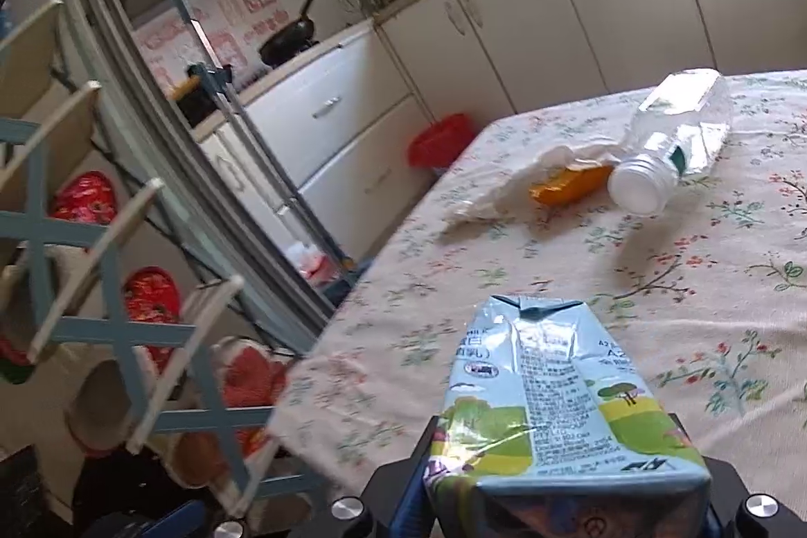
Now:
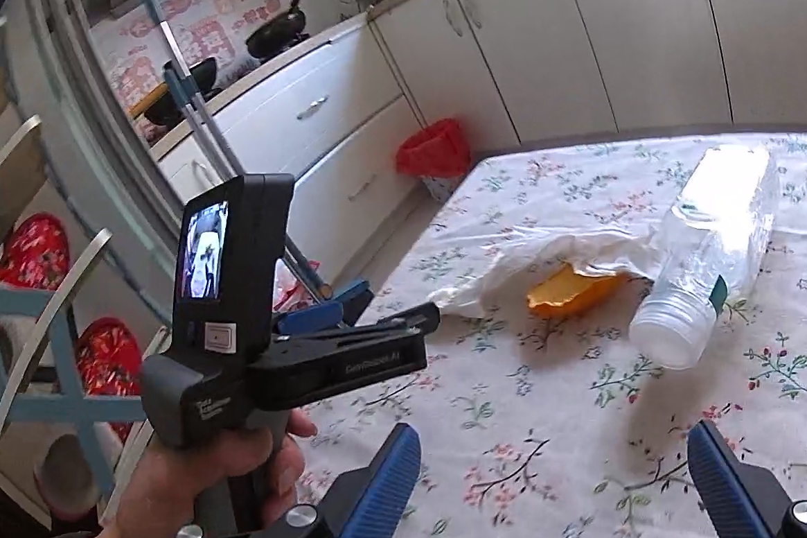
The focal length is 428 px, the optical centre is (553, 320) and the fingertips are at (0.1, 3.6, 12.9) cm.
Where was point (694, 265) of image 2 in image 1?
[656, 139]
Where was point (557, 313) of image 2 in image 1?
[557, 200]
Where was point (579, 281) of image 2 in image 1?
[572, 174]
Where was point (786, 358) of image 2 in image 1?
[741, 205]
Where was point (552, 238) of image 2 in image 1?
[549, 150]
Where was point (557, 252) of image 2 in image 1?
[555, 161]
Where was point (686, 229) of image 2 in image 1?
[651, 119]
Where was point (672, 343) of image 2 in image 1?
[642, 187]
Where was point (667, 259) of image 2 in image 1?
[639, 144]
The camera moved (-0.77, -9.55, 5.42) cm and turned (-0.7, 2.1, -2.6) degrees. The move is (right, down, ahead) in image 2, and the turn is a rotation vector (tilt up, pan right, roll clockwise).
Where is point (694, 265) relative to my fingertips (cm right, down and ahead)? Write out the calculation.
In image 1: (656, 139)
Lens distortion: too large to triangulate
Estimated depth ≈ 21.7 cm
Right of the camera ≈ 7.5 cm
Down from the camera ≈ -2.9 cm
From the fingertips = (right, down, depth) - fingertips = (7.5, -2.9, 21.7) - (0.1, 3.6, 12.9) = (7.4, -6.5, 8.8) cm
Is that point where the fingertips would close? no
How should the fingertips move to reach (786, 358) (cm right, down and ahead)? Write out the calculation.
In image 1: (741, 205)
Lens distortion: too large to triangulate
Estimated depth ≈ 20.9 cm
Right of the camera ≈ 12.8 cm
Down from the camera ≈ 2.1 cm
From the fingertips = (right, down, depth) - fingertips = (12.8, 2.1, 20.9) - (0.1, 3.6, 12.9) = (12.7, -1.5, 8.0) cm
Is that point where the fingertips would close? no
